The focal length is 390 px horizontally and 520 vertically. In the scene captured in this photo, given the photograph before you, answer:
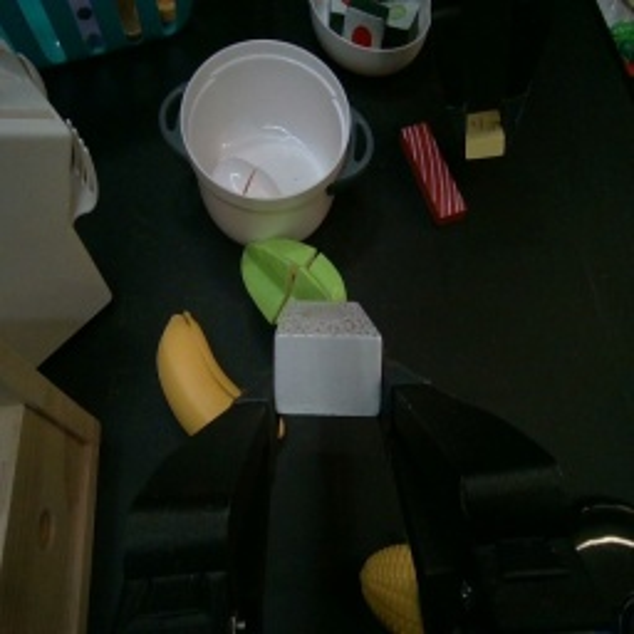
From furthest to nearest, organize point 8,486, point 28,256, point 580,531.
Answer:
point 580,531 → point 28,256 → point 8,486

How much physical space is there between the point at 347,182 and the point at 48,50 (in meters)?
0.277

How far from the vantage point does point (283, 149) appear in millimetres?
332

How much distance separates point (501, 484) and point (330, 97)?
269 mm

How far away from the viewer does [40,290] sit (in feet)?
0.726

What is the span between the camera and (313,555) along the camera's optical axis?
9.18 inches

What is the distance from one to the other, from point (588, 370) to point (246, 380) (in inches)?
10.04

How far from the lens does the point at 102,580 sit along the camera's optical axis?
21.8 cm

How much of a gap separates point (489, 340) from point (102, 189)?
313 mm

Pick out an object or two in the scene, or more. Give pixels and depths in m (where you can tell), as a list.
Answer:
- white pot [261, 127]: 0.330 m
- pale white block [328, 360]

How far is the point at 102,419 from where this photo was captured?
24.7cm

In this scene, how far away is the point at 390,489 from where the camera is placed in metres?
0.250

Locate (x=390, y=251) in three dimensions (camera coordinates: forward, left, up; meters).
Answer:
(0.312, -0.058, 0.041)

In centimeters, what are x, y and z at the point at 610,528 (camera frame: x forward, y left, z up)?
(24.9, -19.0, -10.2)

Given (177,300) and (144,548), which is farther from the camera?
(177,300)

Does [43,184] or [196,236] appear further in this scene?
[196,236]

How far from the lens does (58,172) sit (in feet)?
0.628

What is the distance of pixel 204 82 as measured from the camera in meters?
0.285
